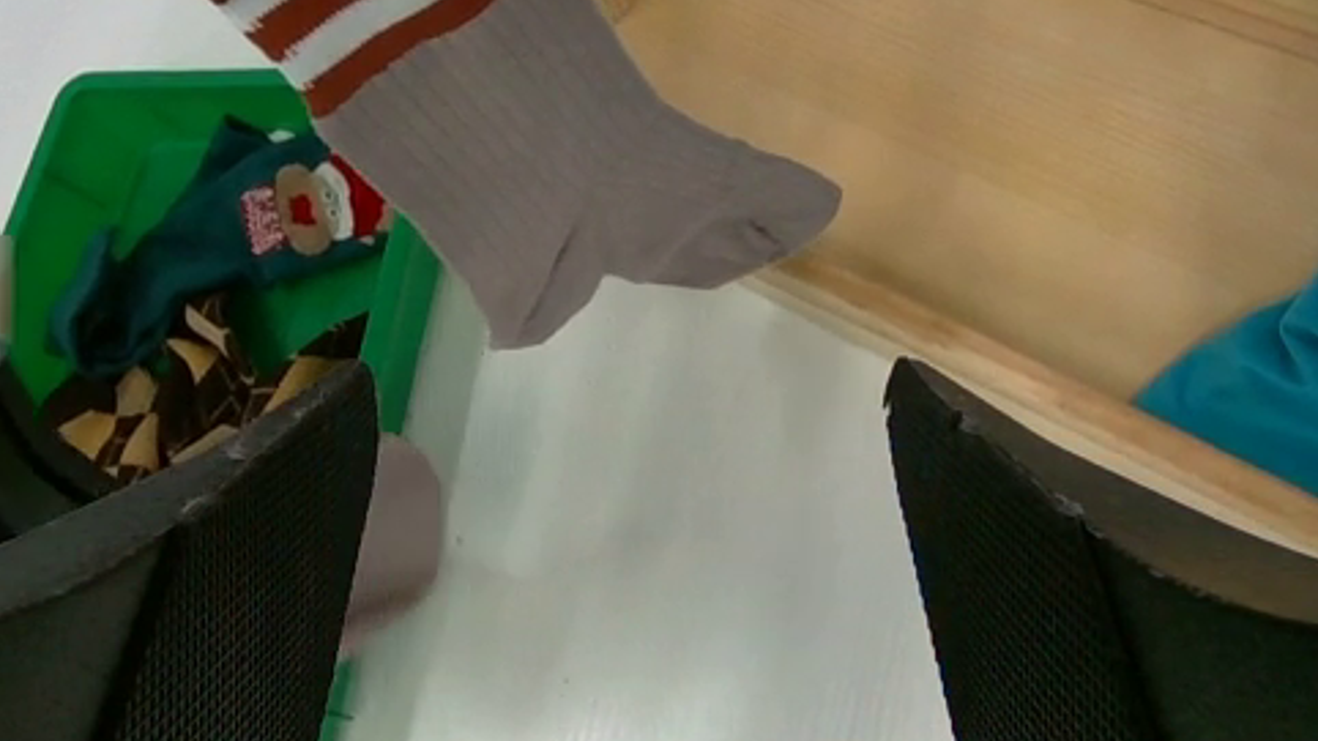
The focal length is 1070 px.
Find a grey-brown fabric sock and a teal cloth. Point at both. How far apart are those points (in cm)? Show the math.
Grey-brown fabric sock: at (441, 42), depth ≈ 25.8 cm
Teal cloth: at (252, 220), depth ≈ 57.0 cm
Difference in the image plane ≈ 16.4 cm
Depth difference = 57.0 - 25.8 = 31.2 cm
Straight-line distance = sqrt(difference in the image plane^2 + depth difference^2) = sqrt(16.4^2 + 31.2^2) = 35.2 cm
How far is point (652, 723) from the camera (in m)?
0.45
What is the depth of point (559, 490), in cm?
50.4
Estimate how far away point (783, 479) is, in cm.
48.0
